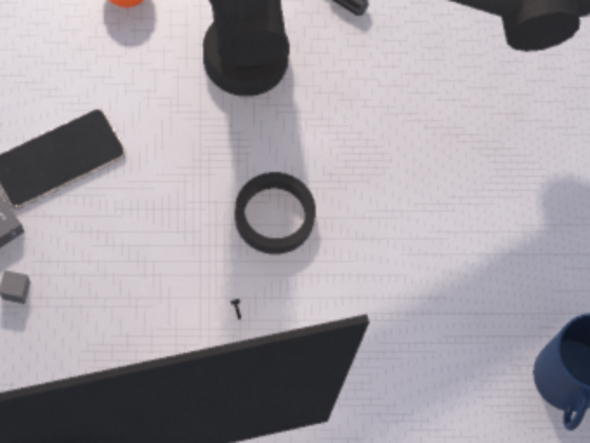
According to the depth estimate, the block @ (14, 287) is 1.42 metres from the camera.
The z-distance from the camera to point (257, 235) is 1.47 metres.
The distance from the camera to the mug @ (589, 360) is 1.46 metres.
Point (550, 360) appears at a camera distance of 1.38 metres.
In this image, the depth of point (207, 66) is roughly 1.55 metres.
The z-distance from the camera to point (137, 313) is 1.45 metres.
